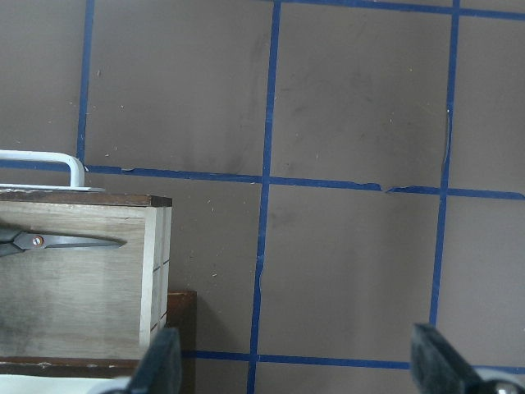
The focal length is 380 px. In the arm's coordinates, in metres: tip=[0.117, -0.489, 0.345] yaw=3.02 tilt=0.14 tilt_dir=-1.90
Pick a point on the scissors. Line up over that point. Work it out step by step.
Scissors: pixel (15, 241)
Spot straight below the gripper: (269, 251)
Gap right in the image ~ -0.247 m
Gap up in the image ~ 0.030 m
Image right, in the arm's axes = (cos(yaw), sin(yaw)) = (cos(3.02), sin(3.02)) = (-0.993, 0.121)
Image up, in the arm's axes = (-sin(yaw), cos(yaw)) = (-0.121, -0.993)
Move = gap right * image right + gap up * image up = -0.247 * (-0.993, 0.121) + 0.030 * (-0.121, -0.993) = (0.242, -0.060) m
Target = tip + move = (0.117, -0.489) + (0.242, -0.060) = (0.359, -0.549) m
Length of the move = sqrt(0.242**2 + (-0.060)**2) = 0.249 m
Lined up before moving (within 0.02 m)? 0.249 >= 0.02, so no
